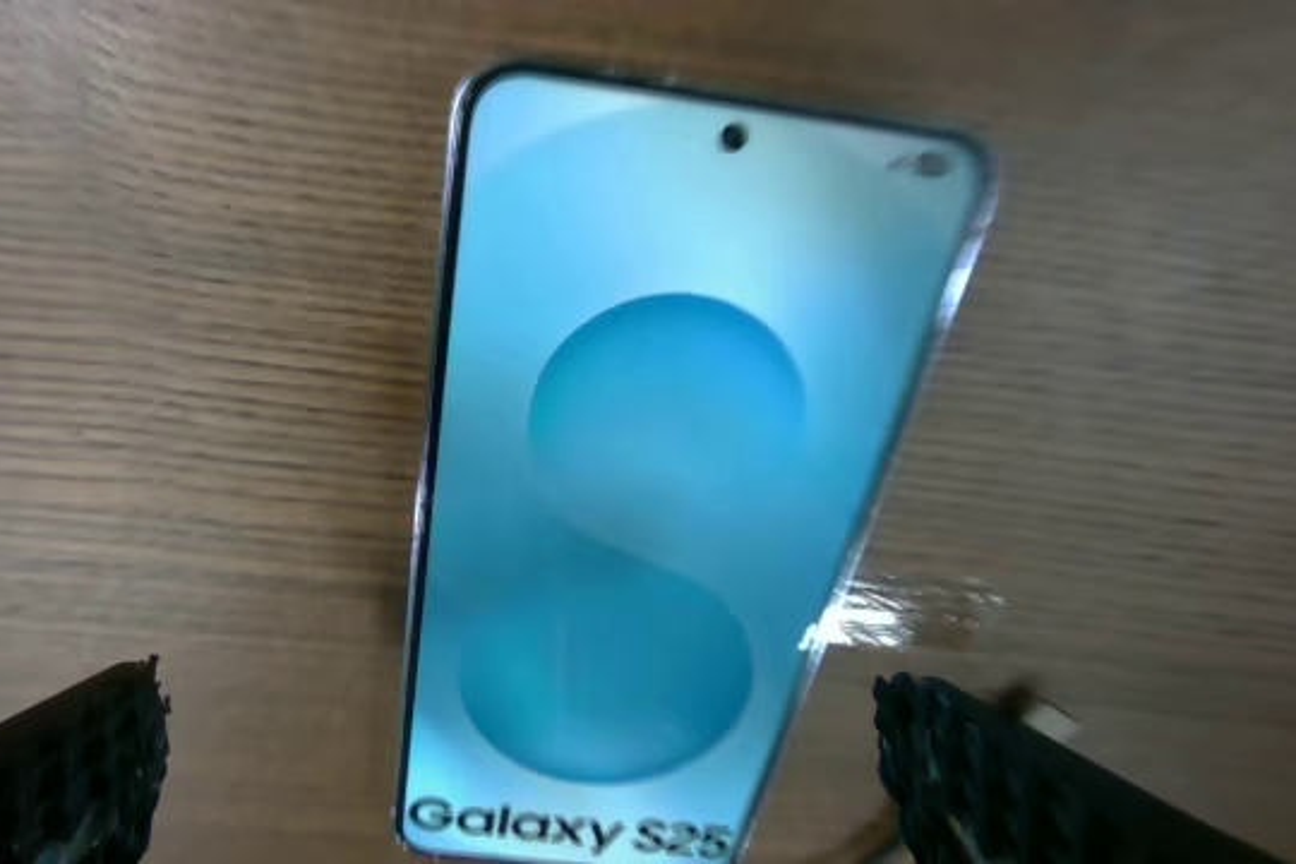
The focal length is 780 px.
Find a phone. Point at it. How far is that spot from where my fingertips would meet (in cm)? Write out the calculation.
Where the fingertips would meet: at (530, 710), depth ≈ 9.5 cm
Phone: at (711, 243), depth ≈ 10.5 cm
Forward = object depth - fingertip depth = 10.5 - 9.5 = 1.0 cm
Right of the fingertips ≈ 2.4 cm
Down from the fingertips ≈ -5.9 cm
Distance = √(forward² + right² + down²) = √(1.0² + 2.4² + (-5.9)²) = 6.4 cm
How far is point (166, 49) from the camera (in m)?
0.10
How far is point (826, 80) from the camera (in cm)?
10.4
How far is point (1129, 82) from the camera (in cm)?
10.6
